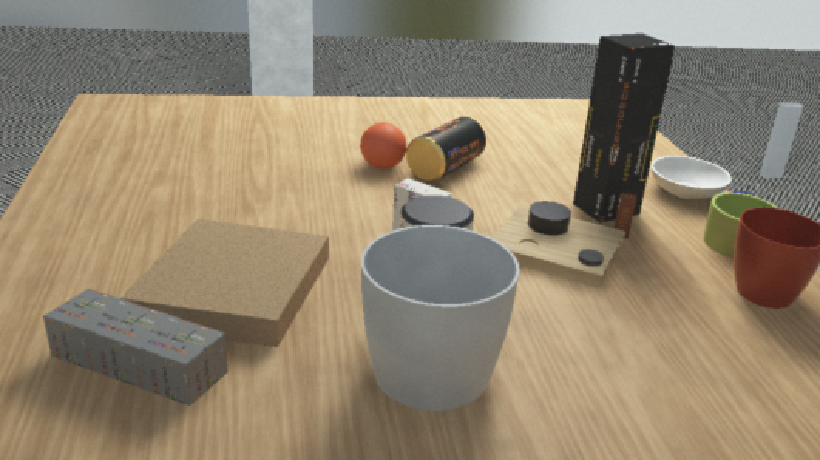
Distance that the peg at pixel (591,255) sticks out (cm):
0.7 centimeters
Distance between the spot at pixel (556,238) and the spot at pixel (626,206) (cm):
10.4 centimeters
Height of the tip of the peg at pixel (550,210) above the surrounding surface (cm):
2.1 centimeters
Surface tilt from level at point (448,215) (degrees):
0 deg
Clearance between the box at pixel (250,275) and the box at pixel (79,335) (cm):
1.4 centimeters
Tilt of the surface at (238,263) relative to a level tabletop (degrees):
0 deg
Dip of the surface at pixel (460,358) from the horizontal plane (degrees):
83 deg
